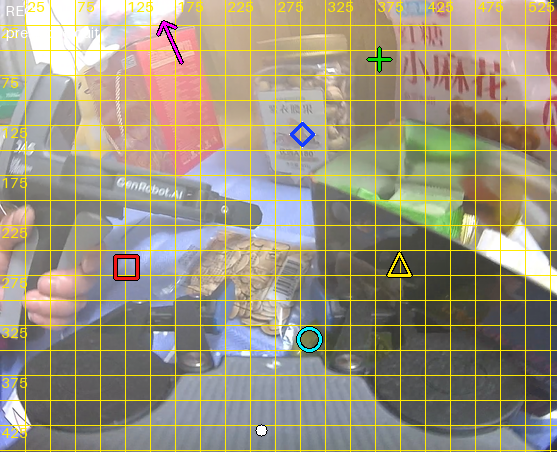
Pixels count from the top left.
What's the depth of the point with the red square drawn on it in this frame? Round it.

21 centimetres.

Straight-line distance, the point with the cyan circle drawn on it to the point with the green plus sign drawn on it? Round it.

26 centimetres.

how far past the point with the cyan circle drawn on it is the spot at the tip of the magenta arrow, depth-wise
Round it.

11 centimetres.

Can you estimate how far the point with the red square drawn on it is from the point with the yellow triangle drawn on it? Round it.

22 centimetres.

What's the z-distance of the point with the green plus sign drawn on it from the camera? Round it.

21 centimetres.

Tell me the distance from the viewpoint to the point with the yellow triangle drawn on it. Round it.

10 centimetres.

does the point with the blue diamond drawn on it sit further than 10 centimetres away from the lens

Yep.

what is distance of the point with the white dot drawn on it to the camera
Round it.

4 centimetres.

